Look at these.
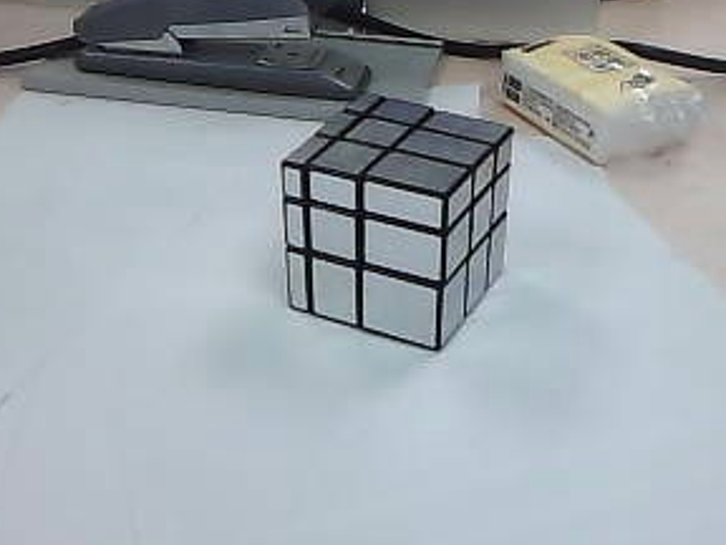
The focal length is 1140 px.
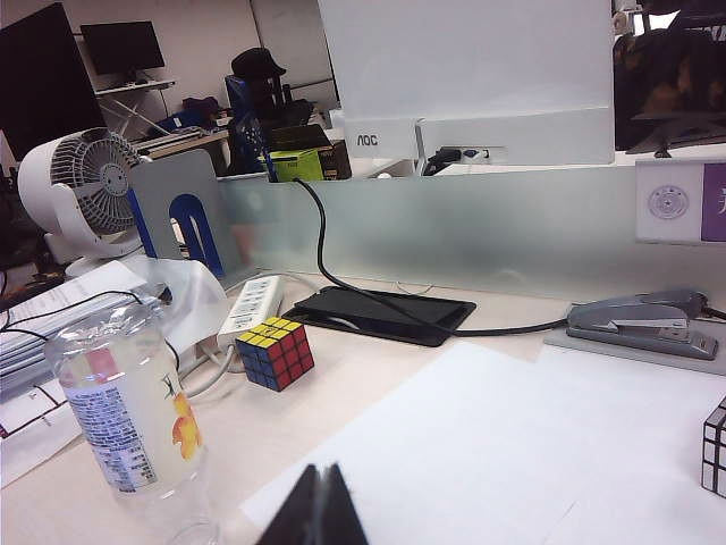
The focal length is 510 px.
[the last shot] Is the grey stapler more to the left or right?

right

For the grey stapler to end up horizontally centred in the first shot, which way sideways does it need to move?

right

